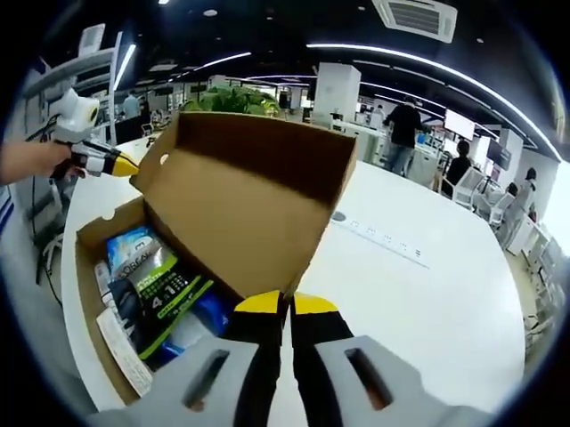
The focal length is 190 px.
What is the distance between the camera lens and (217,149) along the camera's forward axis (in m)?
0.234

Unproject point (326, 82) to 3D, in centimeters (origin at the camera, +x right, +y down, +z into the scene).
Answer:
(120.8, -380.7, 453.6)

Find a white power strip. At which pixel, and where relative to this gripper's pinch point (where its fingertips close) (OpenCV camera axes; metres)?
[378, 240], offset (0.191, 0.010, 0.240)

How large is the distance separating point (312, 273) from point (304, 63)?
632.8 centimetres

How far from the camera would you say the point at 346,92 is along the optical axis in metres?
4.397

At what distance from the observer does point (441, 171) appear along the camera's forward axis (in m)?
2.060

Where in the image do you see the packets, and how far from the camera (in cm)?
[160,289], 16.3 cm

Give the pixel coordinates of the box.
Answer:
(85, 285)

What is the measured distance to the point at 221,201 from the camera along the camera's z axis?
0.662 feet

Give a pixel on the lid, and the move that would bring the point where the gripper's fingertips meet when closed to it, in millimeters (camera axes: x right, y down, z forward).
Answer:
[240, 205], offset (-58, -61, 65)

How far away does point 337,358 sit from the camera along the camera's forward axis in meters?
0.048

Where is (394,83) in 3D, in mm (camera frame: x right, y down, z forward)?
(3544, -4133, 4266)

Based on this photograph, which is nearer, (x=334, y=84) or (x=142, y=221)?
(x=142, y=221)

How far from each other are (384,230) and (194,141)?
0.432 metres

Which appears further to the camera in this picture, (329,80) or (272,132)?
(329,80)

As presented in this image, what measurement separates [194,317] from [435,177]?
3137mm

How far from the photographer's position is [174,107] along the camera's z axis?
4874mm

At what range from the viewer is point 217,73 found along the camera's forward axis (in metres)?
5.066

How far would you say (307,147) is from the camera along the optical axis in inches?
6.77

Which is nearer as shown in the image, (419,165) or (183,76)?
(419,165)

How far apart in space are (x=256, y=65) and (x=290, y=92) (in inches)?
61.15
